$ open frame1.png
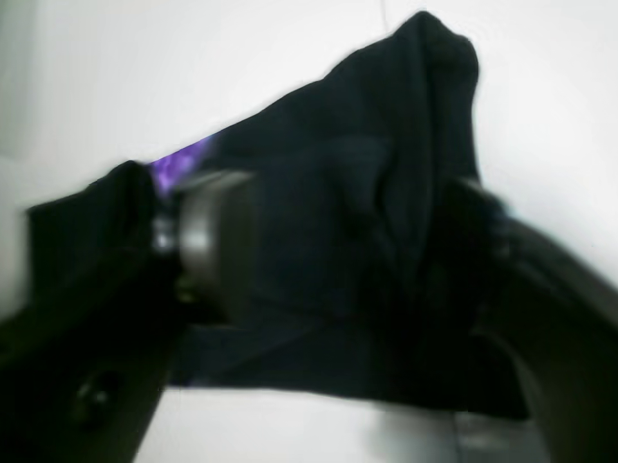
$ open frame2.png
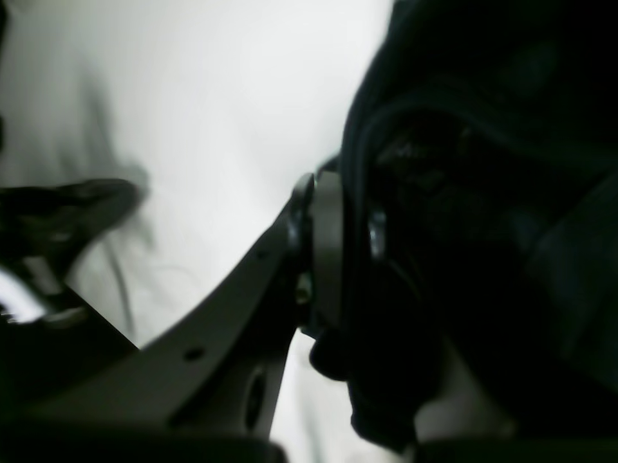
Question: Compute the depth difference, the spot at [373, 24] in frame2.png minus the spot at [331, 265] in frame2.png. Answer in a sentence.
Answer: The gap is 4.5 inches.

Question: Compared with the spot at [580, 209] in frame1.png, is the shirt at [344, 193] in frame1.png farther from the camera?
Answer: yes

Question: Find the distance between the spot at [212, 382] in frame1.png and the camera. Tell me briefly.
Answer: Depth: 11.0 inches.

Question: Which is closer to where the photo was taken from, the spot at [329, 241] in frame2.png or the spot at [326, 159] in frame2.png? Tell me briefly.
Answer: The spot at [329, 241] in frame2.png.

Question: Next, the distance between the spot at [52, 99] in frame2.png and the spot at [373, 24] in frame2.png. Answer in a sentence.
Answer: My estimate is 16.1 inches.

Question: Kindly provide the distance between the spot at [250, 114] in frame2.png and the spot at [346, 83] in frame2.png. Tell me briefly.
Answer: roughly 3.2 inches

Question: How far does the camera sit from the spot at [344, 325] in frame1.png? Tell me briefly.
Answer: About 8.9 inches from the camera.

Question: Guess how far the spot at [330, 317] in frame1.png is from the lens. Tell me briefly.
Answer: 9.1 inches, roughly.

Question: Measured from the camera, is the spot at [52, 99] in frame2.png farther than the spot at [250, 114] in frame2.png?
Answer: yes

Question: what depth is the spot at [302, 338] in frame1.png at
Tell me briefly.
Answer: Approximately 9.6 inches.

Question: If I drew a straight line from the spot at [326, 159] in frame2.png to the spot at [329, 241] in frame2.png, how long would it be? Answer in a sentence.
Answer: My estimate is 5.7 inches.

